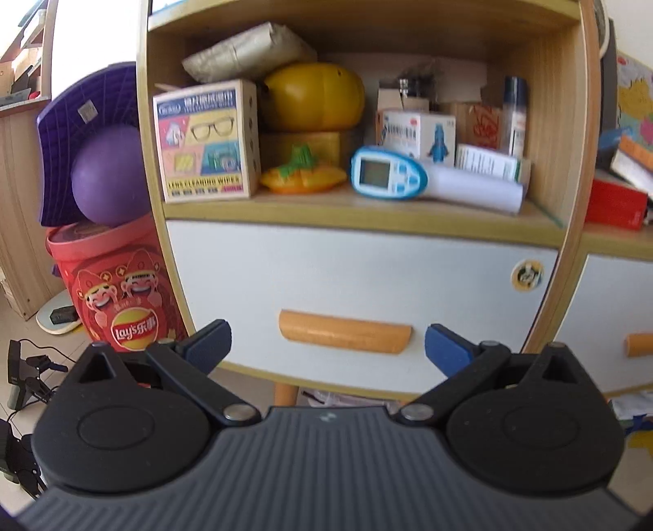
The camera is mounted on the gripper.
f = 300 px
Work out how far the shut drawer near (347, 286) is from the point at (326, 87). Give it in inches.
7.5 inches
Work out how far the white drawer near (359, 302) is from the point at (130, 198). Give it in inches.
13.8 inches
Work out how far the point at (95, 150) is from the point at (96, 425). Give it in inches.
16.9 inches
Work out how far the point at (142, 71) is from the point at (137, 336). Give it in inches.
16.7 inches
